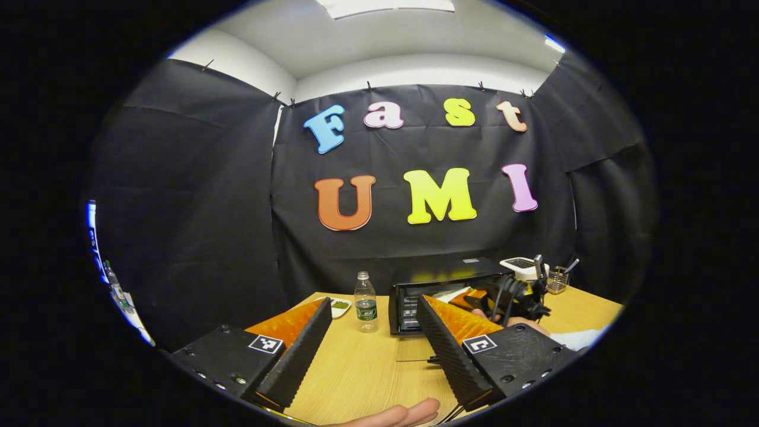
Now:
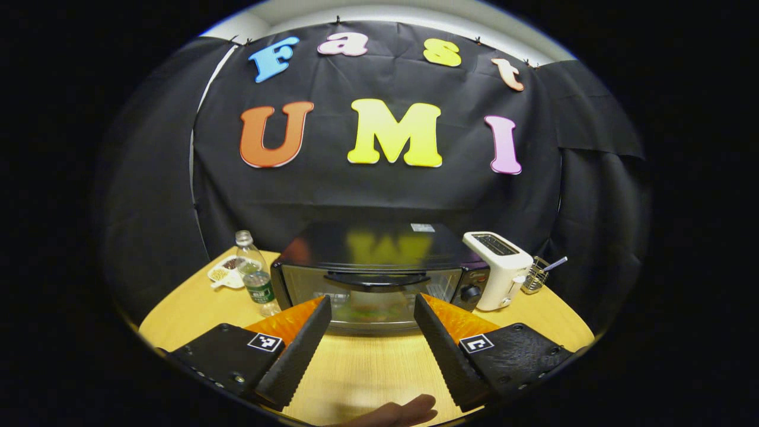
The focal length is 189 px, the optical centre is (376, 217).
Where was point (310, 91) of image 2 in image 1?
[369, 166]
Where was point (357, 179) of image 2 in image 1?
[416, 235]
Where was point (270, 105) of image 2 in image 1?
[338, 178]
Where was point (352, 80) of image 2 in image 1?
[399, 154]
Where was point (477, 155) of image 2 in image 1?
[502, 201]
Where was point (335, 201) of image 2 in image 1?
[403, 253]
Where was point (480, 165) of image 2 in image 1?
[505, 209]
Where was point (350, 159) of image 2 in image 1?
[409, 221]
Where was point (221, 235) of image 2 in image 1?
[301, 284]
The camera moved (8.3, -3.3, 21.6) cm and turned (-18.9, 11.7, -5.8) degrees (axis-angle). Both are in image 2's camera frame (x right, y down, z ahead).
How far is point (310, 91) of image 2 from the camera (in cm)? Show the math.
Match in image 1: (369, 166)
Lens distortion: too large to triangulate
Depth by eye ≈ 52.1 cm
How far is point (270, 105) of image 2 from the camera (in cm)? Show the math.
Match in image 1: (338, 178)
Lens distortion: too large to triangulate
Depth by eye ≈ 51.4 cm
